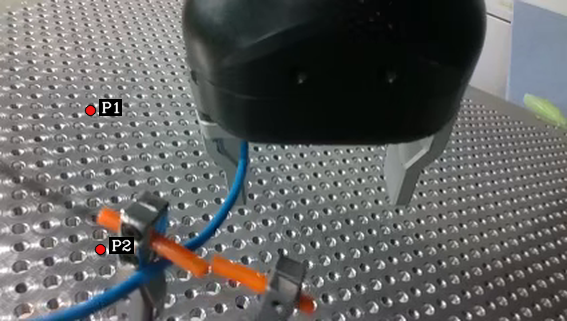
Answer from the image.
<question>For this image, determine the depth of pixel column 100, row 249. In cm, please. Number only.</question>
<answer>25</answer>
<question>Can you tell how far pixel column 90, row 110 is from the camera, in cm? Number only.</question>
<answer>35</answer>
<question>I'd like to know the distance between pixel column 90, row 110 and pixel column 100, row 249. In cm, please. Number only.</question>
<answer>15</answer>
